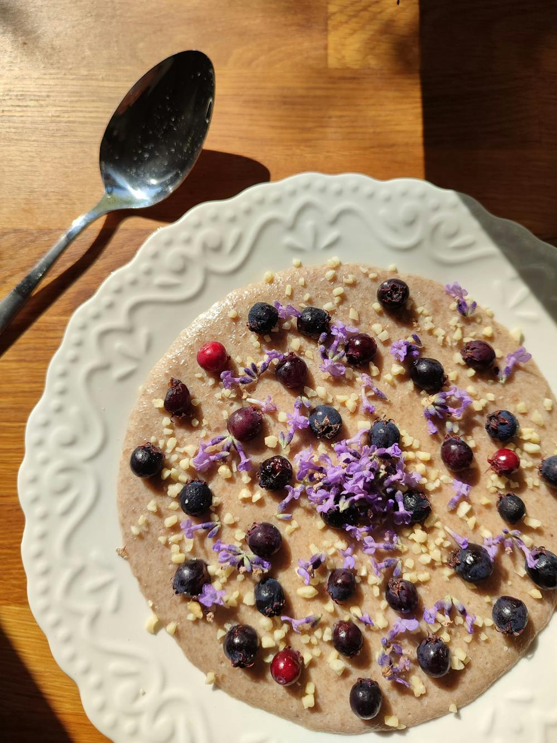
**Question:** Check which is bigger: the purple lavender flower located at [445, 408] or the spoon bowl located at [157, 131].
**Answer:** spoon bowl

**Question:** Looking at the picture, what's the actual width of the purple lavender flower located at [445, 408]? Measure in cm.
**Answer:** 1.0

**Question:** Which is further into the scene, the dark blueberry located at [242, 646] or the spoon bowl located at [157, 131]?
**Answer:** spoon bowl

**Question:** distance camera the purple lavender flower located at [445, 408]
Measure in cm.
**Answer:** 22.2

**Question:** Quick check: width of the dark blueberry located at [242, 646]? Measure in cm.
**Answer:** 1.1

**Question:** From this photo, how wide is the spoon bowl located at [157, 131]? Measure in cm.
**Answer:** 3.3

